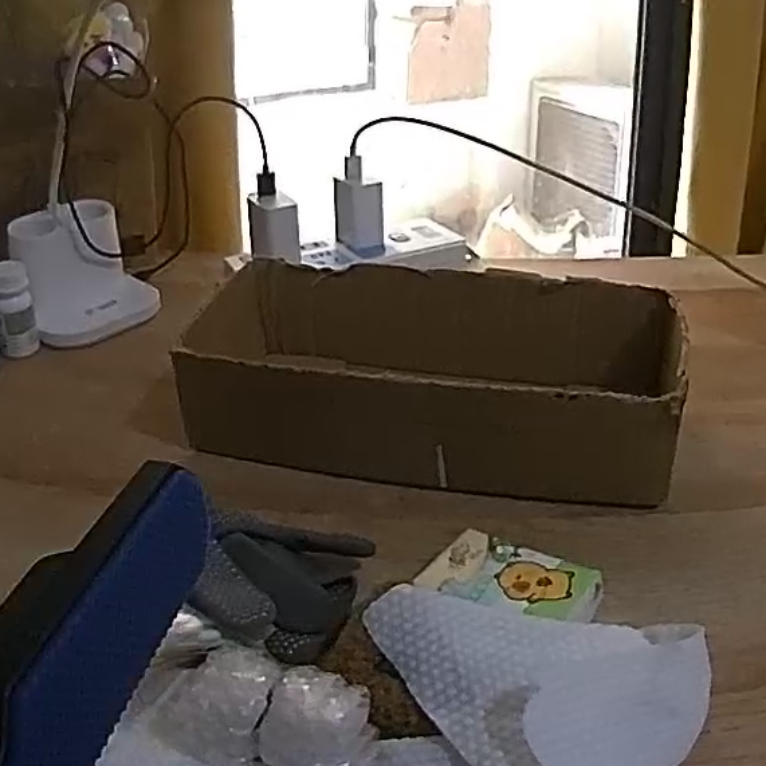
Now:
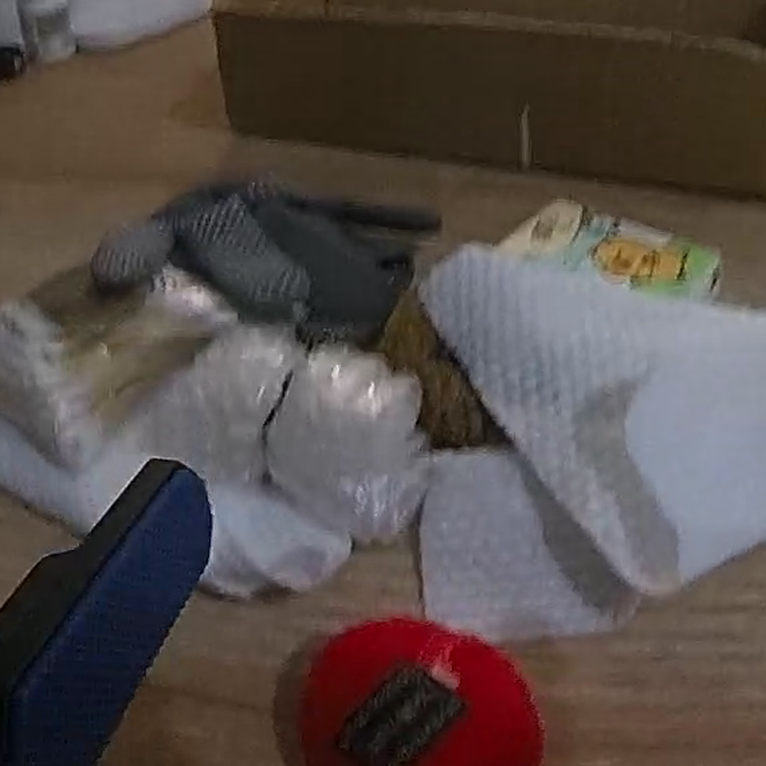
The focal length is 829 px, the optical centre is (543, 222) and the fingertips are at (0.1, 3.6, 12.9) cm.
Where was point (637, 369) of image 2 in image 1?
[531, 677]
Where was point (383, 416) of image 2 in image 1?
[343, 720]
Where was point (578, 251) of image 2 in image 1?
[486, 576]
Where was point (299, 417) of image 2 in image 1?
[282, 722]
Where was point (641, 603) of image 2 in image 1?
out of view
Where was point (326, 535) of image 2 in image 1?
out of view
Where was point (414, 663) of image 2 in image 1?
out of view
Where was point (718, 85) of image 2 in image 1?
[599, 424]
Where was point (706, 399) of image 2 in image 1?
[585, 696]
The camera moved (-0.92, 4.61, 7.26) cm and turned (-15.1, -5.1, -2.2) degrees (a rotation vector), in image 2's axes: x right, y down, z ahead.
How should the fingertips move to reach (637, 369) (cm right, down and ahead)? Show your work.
Same point in image 1: (531, 677)
Lens distortion: too large to triangulate
Depth ≈ 20.7 cm
Right of the camera = (x - centre x) × depth / focal length = (637 - 543) × 20.7 / 829 = 2.3 cm
Down from the camera = (y - centre y) × depth / focal length = (369 - 222) × 20.7 / 829 = 3.7 cm
Offset = (right, down, depth) - fingertips = (2.3, 3.7, 20.7) - (0.1, 3.6, 12.9) = (2.2, 0.1, 7.8) cm
Is that point where the fingertips would close? no
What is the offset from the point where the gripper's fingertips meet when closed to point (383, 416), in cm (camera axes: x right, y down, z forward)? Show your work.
Same point in image 1: (343, 720)
Lens distortion: too large to triangulate
Depth ≈ 19.0 cm
Right of the camera ≈ -3.8 cm
Down from the camera ≈ 4.6 cm
Offset = (right, down, depth) - fingertips = (-3.8, 4.6, 19.0) - (0.1, 3.6, 12.9) = (-3.9, 1.0, 6.1) cm
Is that point where the fingertips would close? no
